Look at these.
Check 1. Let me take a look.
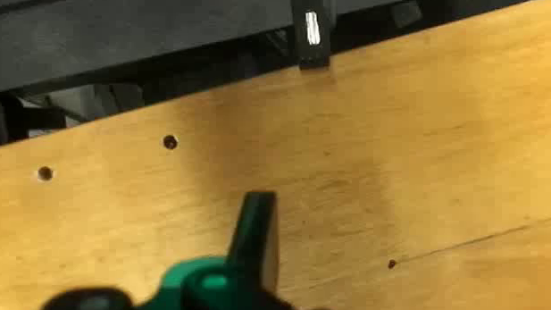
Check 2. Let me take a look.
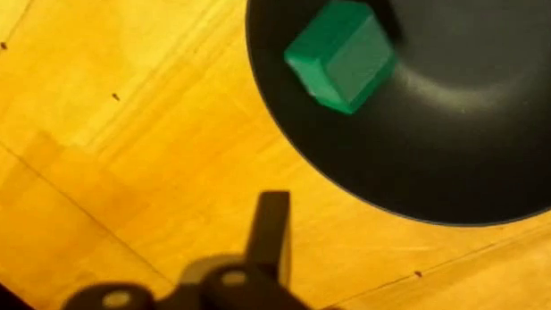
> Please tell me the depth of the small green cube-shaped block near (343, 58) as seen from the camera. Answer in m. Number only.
0.309
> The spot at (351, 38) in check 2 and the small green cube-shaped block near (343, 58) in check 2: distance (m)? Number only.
0.010
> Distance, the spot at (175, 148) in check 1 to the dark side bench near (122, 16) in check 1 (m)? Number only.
0.097
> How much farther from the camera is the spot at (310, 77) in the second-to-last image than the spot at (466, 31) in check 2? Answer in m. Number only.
0.122
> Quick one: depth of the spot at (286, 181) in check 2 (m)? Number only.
0.447
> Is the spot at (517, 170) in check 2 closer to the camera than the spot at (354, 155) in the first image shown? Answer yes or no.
Yes
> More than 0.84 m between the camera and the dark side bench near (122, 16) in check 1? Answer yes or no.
No
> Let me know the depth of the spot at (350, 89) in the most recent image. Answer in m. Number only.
0.320
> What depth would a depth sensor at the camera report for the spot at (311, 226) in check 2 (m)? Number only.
0.463
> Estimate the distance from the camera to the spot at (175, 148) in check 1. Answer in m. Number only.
0.437
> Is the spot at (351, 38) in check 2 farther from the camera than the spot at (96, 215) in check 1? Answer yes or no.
No
